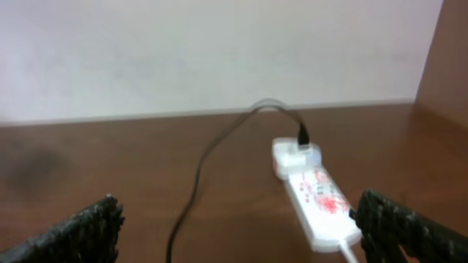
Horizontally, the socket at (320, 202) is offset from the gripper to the right.
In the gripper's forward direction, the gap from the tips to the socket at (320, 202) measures 17cm.
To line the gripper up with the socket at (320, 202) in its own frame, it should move 11cm right and 14cm down.
